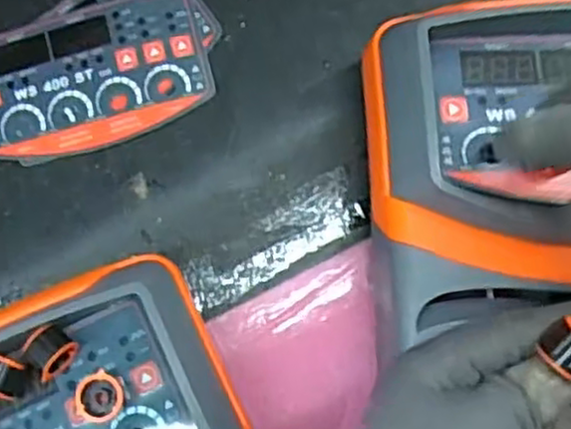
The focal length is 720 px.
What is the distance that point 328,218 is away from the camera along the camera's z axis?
44.4 centimetres

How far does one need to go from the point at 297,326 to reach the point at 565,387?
0.169 m

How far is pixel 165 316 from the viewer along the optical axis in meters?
0.350

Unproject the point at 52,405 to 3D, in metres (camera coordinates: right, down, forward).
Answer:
(-0.117, 0.096, 0.350)

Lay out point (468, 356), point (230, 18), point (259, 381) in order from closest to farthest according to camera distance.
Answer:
1. point (468, 356)
2. point (259, 381)
3. point (230, 18)

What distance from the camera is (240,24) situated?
466 millimetres

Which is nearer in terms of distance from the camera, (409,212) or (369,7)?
(409,212)

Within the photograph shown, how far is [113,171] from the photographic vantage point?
1.459 feet

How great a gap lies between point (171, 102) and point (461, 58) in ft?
0.571

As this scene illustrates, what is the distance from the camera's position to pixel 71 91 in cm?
45.0

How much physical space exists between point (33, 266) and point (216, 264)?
117 millimetres

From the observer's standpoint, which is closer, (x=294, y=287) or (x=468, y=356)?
(x=468, y=356)

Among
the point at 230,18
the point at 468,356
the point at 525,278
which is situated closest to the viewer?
the point at 468,356

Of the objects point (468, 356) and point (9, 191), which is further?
point (9, 191)

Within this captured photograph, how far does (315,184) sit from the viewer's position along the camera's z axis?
44.8 cm

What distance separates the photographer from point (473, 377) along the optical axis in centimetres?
30.8

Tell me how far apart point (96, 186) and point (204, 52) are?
0.360 ft

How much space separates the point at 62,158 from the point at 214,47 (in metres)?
0.120

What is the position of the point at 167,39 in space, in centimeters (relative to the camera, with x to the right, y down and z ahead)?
(-7.5, -11.1, 45.5)

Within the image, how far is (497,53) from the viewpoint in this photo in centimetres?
39.2

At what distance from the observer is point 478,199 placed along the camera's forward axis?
34.8 centimetres

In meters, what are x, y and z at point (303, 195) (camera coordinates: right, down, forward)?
(0.011, -0.012, 0.447)

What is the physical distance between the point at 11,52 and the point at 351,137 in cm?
22.6
